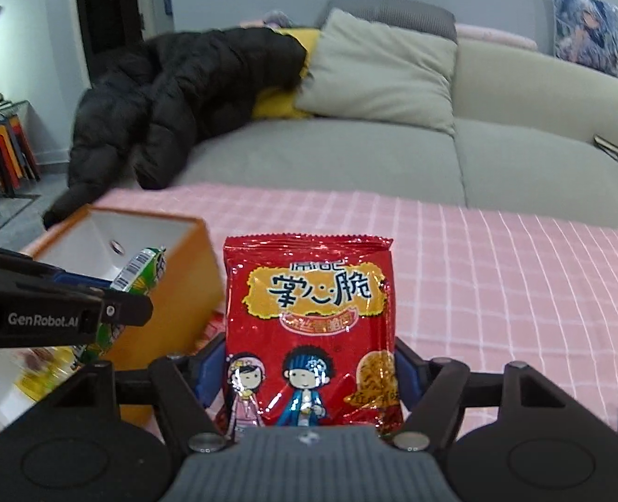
Question: In terms of distance from the camera, does the point at (x=246, y=270) exceed the point at (x=458, y=63)? Yes or no?
Answer: no

Question: So how far is the point at (x=329, y=304) from the point at (x=474, y=319) (centimeters)?
Answer: about 29.9 cm

Question: Between the point at (x=272, y=25) and the point at (x=329, y=304), what's closest to the camera?
Answer: the point at (x=329, y=304)

Question: Of the two, the point at (x=474, y=319) and the point at (x=530, y=380), which one is farther back?
Answer: the point at (x=474, y=319)

Question: What distance is there between the point at (x=426, y=53) and the point at (x=272, y=25) (centimeters)?
Answer: about 64.5 cm

Question: Depth to the point at (x=426, y=53), please. In centimeters, please.
Answer: about 90.4 cm

